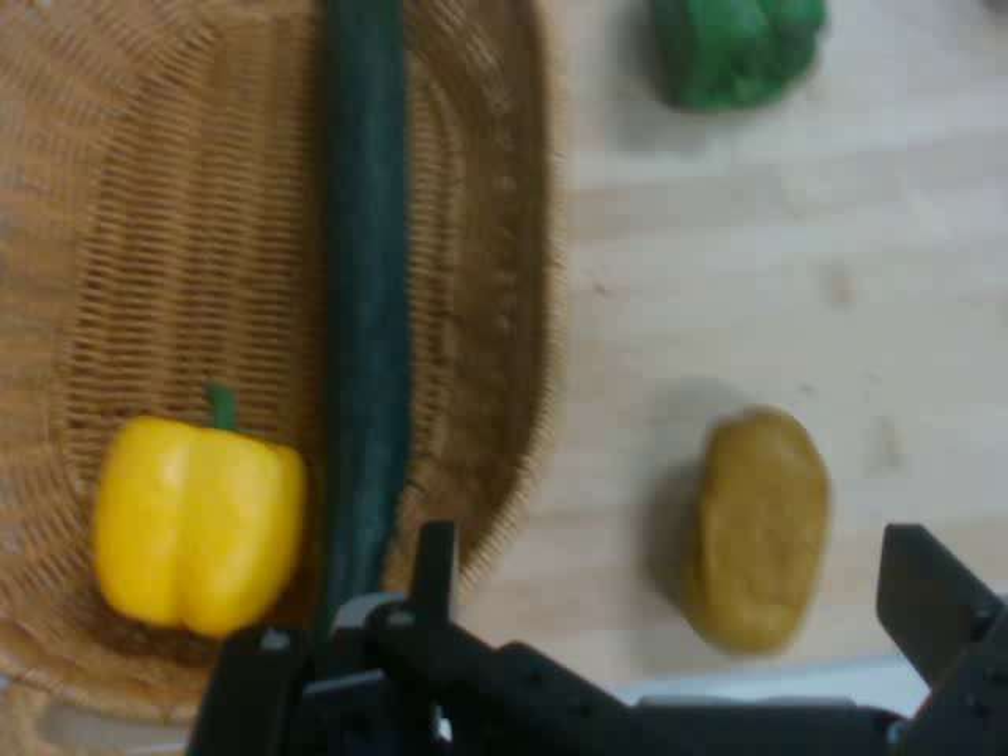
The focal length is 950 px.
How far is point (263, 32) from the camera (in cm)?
44.8
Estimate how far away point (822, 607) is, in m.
0.385
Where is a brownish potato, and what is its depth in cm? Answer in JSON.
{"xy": [758, 528], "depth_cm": 34.9}
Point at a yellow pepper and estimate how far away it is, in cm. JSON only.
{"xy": [197, 523], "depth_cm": 34.2}
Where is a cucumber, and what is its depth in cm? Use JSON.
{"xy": [366, 284], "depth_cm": 37.8}
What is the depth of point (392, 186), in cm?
38.9
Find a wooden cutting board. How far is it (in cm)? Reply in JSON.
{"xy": [756, 284], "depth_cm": 42.2}
